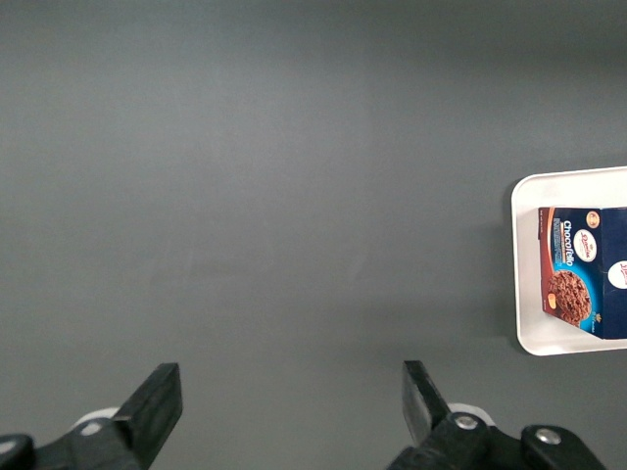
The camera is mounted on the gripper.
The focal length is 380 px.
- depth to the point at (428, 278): 55.1 cm.
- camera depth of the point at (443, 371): 56.3 cm.
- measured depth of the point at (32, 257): 55.1 cm.
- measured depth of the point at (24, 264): 55.2 cm.
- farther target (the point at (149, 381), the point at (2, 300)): The point at (2, 300).
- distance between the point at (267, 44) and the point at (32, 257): 45.7 cm.
